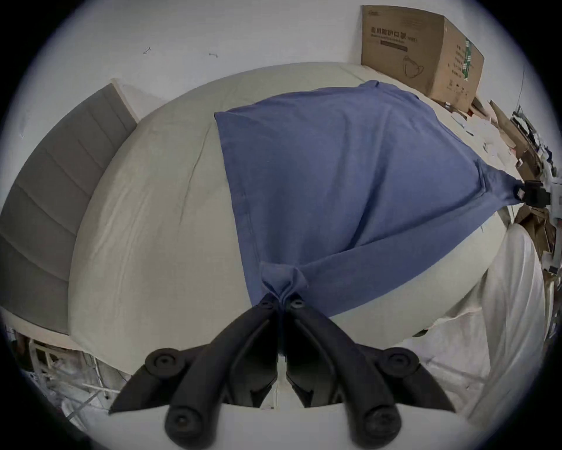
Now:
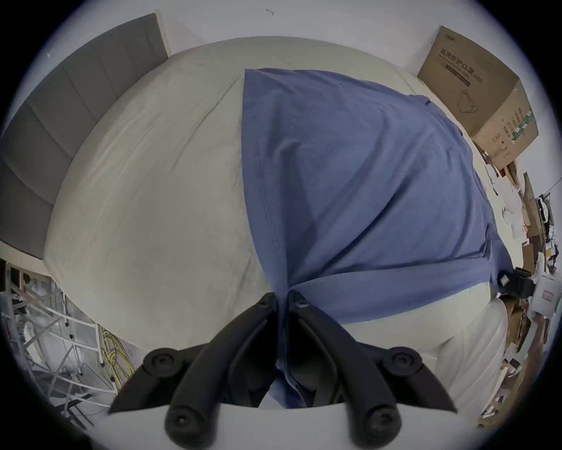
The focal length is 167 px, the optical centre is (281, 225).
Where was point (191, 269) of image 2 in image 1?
[229, 296]
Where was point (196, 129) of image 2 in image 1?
[192, 178]
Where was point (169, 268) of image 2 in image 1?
[207, 303]
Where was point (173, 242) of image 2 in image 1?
[205, 278]
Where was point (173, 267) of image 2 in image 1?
[211, 300]
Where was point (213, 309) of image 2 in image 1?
hidden
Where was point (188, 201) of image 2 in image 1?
[208, 240]
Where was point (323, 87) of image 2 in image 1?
[285, 109]
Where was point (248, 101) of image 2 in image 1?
[229, 142]
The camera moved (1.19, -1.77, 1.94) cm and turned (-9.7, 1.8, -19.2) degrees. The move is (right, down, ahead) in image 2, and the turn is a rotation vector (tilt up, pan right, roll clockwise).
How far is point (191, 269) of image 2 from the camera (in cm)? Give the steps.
Same point in image 1: (229, 296)
Lens distortion: too large to triangulate
Depth ~ 13.9 cm
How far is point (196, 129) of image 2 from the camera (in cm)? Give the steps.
Same point in image 1: (192, 178)
Lens distortion: too large to triangulate
Depth ~ 19.4 cm
